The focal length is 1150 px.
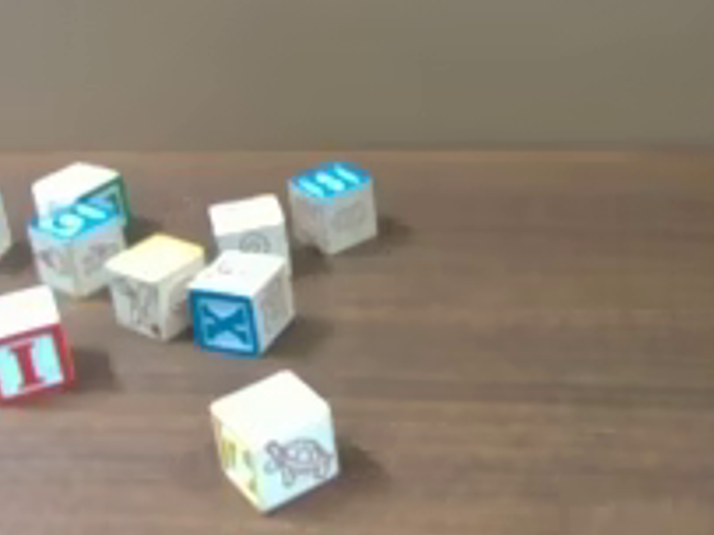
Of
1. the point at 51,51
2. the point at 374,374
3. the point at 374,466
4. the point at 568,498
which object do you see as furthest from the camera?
the point at 51,51

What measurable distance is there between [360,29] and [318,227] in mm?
138

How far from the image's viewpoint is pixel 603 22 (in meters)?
0.594

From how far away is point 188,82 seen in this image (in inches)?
26.13

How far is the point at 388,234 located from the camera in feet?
1.828

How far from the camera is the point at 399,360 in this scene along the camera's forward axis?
0.462 metres

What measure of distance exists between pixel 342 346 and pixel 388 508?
102 mm

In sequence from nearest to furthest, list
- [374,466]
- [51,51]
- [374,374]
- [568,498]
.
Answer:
[568,498]
[374,466]
[374,374]
[51,51]

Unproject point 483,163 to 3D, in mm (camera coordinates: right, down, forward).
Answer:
(70, -57, 619)

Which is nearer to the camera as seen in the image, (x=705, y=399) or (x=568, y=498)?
(x=568, y=498)

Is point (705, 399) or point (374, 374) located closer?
point (705, 399)

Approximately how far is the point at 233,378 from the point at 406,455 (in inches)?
3.50

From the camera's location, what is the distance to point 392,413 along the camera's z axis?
43.3 cm

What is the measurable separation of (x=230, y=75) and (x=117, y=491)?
0.302 metres

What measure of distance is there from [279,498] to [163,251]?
5.67 inches

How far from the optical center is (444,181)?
0.602m

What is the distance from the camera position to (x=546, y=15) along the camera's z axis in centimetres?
59.8

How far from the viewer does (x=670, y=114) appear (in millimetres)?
611

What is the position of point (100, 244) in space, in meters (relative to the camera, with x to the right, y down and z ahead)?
(-0.111, -0.012, 0.536)

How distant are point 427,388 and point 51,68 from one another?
34.6cm

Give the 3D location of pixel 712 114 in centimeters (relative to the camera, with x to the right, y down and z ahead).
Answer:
(19.7, -8.4, 60.6)

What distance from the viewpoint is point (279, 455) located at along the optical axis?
1.280ft
